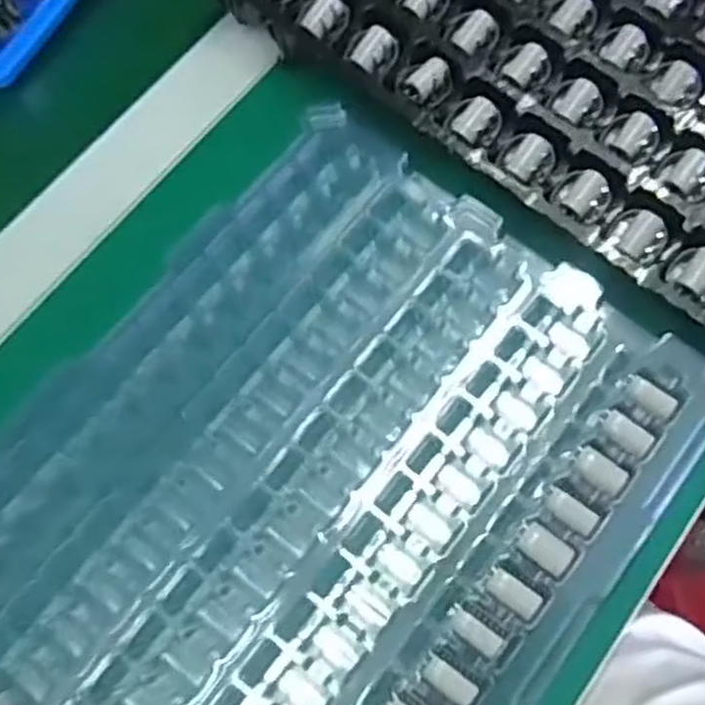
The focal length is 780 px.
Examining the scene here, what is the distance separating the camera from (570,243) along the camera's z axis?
0.344 metres

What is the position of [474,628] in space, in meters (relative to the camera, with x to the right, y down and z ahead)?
(0.048, 0.106, 0.299)

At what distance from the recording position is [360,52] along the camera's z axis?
0.380m

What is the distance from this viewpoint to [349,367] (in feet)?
1.103

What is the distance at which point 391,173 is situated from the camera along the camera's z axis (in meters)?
0.363

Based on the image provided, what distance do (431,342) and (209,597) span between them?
13.7 cm

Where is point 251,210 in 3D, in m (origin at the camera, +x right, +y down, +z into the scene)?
(-0.044, -0.065, 0.362)

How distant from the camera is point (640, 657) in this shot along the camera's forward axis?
499 millimetres

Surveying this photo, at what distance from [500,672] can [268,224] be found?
0.214 meters

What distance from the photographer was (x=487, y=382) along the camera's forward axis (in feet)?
1.090

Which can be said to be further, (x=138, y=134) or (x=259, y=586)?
(x=138, y=134)

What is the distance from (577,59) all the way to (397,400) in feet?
0.617

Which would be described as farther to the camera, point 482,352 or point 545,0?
point 545,0

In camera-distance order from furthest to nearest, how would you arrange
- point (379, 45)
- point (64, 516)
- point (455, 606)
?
1. point (379, 45)
2. point (64, 516)
3. point (455, 606)

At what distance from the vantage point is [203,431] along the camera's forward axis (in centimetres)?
33.6

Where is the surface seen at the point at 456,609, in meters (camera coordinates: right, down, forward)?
(0.042, 0.100, 0.303)

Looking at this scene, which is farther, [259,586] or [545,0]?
[545,0]

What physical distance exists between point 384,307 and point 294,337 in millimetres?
41

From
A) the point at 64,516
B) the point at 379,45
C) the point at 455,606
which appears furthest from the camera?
the point at 379,45

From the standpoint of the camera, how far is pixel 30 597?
12.88 inches

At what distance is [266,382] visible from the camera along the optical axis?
0.340 metres

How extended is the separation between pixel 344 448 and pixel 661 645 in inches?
12.26

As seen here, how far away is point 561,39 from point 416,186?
105 mm
